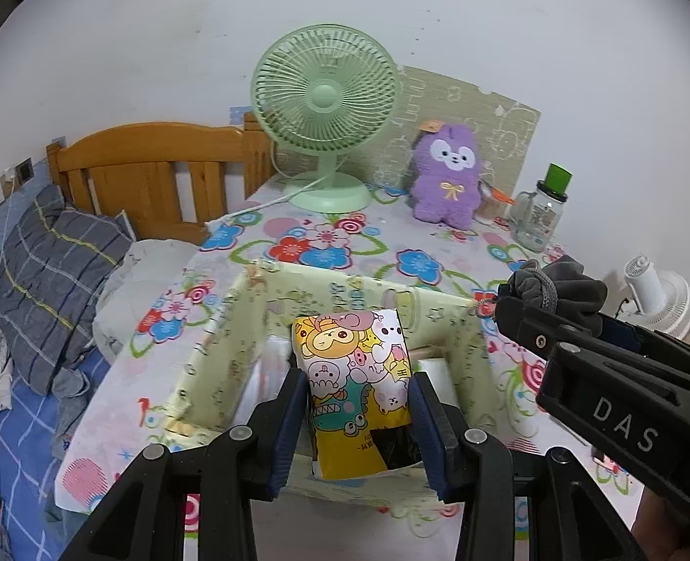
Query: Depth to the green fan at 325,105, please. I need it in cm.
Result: Around 36.8 cm
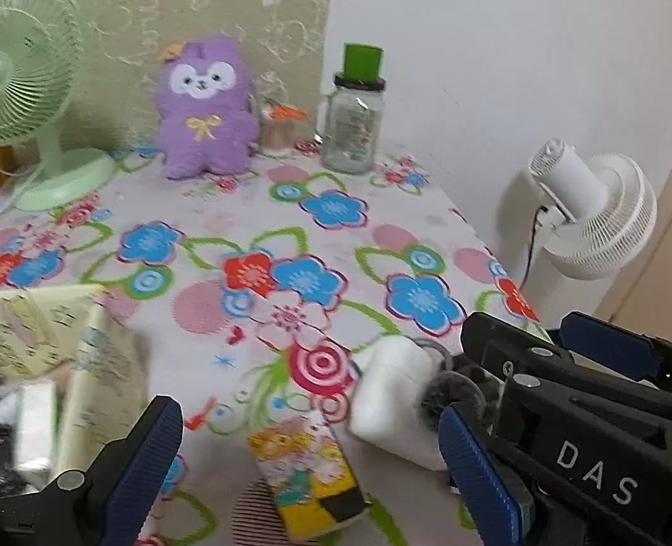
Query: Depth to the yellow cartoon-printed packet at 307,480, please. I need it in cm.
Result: Around 19.8 cm
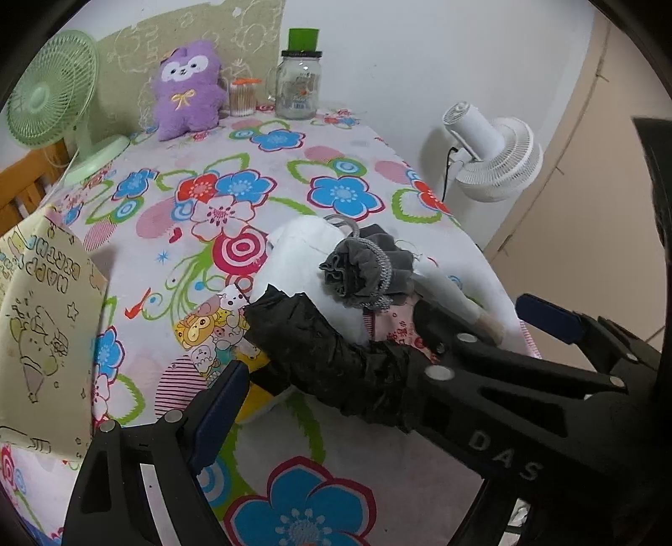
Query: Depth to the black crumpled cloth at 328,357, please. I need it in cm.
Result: Around 11.6 cm
